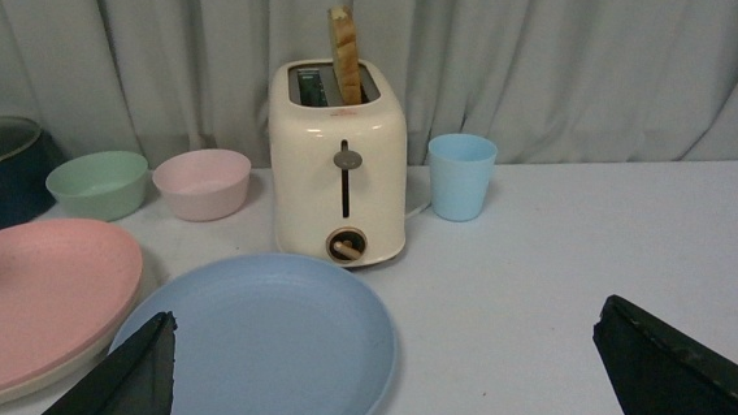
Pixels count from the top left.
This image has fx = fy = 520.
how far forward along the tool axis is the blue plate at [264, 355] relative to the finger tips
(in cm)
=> 23 cm or so.
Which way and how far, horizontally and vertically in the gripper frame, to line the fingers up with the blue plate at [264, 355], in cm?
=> You'd move 6 cm to the left and 25 cm down.
